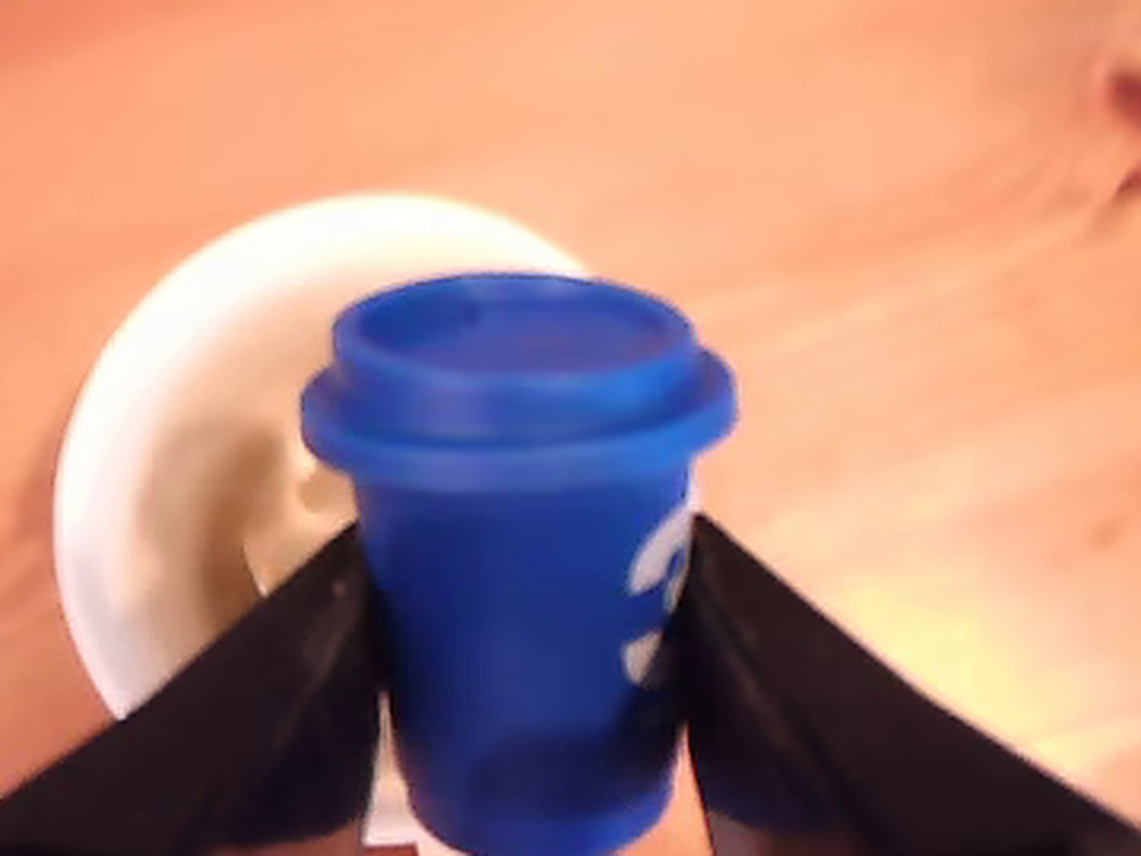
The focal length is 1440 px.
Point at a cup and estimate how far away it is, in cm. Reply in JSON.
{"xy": [515, 423], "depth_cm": 9.9}
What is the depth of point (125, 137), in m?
0.288
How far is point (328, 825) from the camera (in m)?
0.105
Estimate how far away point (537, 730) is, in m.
0.108
